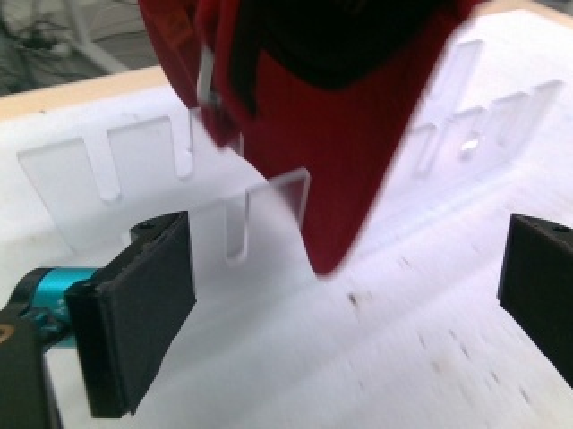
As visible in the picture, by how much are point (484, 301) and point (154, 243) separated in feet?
0.603

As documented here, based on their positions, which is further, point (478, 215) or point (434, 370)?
point (478, 215)

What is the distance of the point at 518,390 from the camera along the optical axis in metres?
0.172

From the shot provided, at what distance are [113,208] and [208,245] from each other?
0.071 metres

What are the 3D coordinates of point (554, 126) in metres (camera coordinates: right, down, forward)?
(0.232, -0.077, 0.322)

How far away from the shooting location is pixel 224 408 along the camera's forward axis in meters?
0.165

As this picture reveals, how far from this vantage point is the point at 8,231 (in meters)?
0.225

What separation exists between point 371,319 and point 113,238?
14.6 cm

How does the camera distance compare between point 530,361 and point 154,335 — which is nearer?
point 154,335

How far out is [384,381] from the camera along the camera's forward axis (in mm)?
173

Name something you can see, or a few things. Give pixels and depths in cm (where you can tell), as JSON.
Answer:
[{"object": "rack", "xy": [97, 168], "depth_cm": 19.3}, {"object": "cap", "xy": [332, 108]}]

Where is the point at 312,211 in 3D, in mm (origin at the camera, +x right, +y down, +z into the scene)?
(12, -1, 175)

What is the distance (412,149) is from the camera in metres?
0.200

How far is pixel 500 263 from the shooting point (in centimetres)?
22.0

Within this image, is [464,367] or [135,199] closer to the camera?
[464,367]

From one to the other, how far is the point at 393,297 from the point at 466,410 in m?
0.061

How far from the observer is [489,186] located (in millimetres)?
265

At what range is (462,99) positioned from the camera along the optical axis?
1.131 ft
